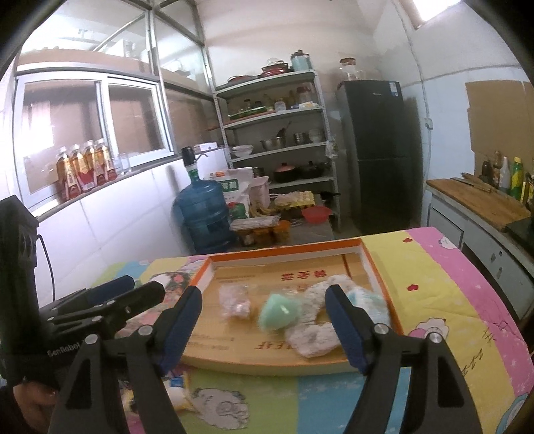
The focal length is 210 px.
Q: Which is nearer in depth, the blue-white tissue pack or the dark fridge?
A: Should be the blue-white tissue pack.
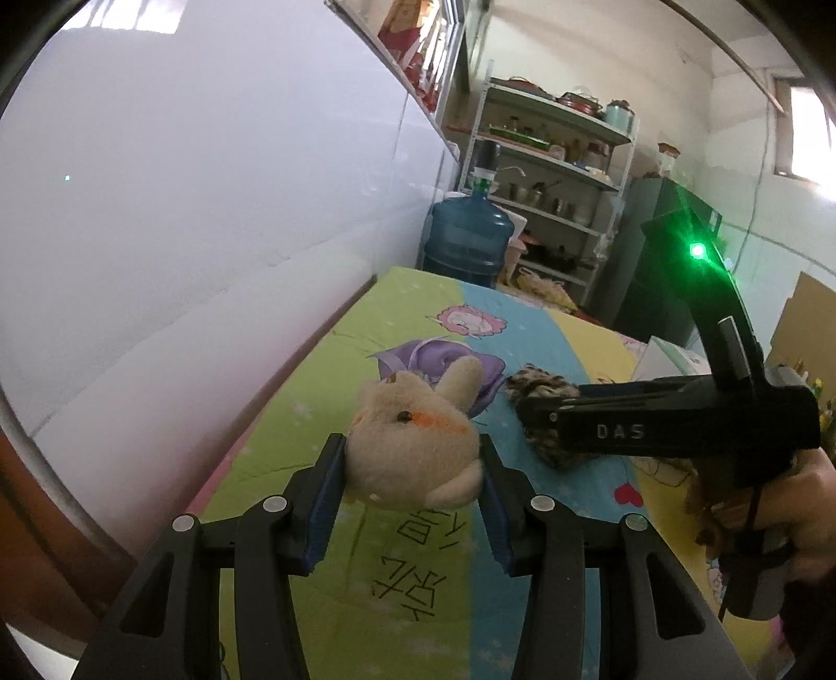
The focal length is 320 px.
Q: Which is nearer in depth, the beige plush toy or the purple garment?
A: Should be the beige plush toy.
